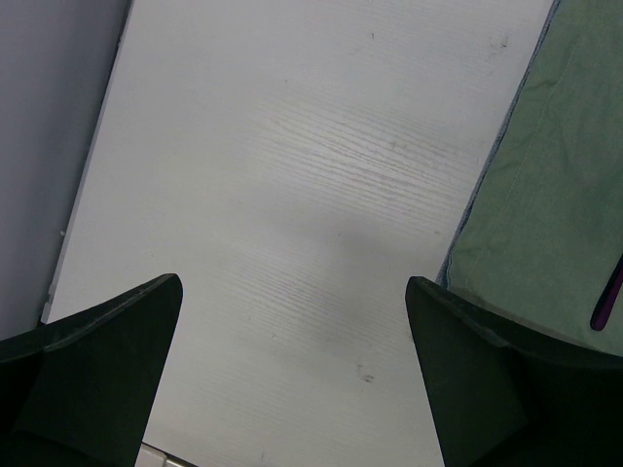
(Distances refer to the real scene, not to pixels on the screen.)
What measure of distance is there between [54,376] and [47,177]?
32.9cm

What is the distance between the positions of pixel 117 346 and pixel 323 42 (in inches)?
10.57

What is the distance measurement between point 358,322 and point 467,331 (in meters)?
0.217

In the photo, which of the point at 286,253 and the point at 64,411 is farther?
the point at 286,253

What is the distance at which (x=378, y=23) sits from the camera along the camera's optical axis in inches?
11.14

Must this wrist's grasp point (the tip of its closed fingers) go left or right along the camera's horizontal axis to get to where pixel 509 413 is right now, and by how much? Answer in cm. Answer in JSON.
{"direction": "right", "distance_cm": 4.5}

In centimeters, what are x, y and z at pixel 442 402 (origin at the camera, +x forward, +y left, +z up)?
(11.0, -4.0, -4.8)

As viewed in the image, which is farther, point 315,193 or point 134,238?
point 134,238

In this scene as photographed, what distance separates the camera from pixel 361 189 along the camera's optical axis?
29.5 cm

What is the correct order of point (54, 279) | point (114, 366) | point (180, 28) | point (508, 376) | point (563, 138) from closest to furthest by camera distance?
point (508, 376), point (114, 366), point (563, 138), point (180, 28), point (54, 279)

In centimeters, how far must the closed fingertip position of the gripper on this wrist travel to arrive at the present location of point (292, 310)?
16.8

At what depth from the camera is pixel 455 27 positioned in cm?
27.6

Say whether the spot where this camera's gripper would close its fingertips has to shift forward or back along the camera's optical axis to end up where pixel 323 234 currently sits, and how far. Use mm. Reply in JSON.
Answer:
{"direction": "forward", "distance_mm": 153}

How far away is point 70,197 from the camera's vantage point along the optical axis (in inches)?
14.05

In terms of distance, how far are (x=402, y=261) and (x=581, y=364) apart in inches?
9.30

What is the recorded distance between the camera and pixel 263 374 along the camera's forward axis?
1.052 feet

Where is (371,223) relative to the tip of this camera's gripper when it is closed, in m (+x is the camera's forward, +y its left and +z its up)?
(0.147, -0.055, 0.030)

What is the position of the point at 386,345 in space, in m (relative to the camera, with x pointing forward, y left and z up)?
(0.304, -0.064, -0.085)

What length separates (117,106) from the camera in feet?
1.042

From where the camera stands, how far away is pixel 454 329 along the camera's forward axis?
101mm

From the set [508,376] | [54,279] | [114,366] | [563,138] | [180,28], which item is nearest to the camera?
[508,376]

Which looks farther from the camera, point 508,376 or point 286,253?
point 286,253

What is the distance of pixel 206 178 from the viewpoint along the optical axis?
0.312 metres

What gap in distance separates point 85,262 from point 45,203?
6.8cm

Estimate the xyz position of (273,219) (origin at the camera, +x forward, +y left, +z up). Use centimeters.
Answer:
(30.7, 2.8, 1.6)

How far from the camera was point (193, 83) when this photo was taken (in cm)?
30.6

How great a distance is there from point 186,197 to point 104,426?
241mm
